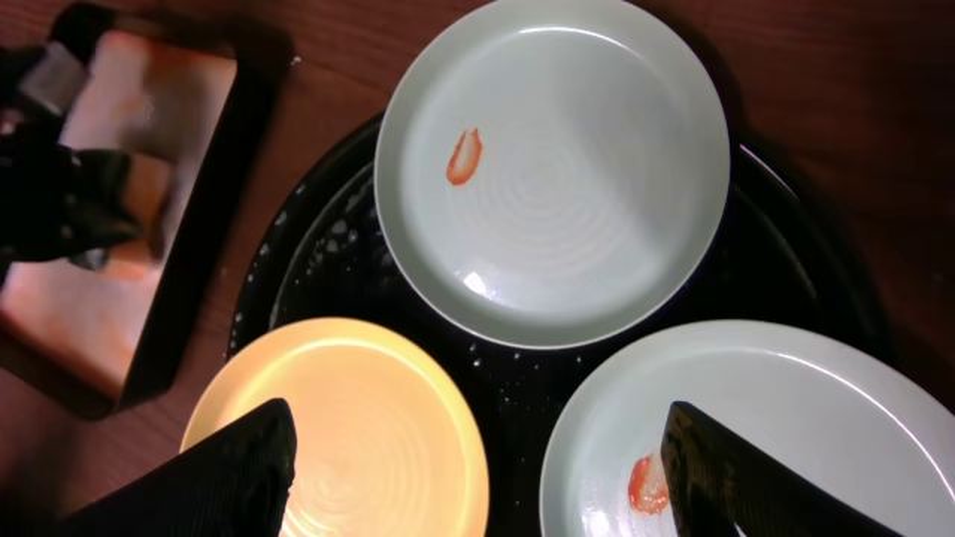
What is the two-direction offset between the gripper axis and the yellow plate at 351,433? 7.4 cm to the left / 14.0 cm down.
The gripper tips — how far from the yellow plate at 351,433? 21.8 cm.
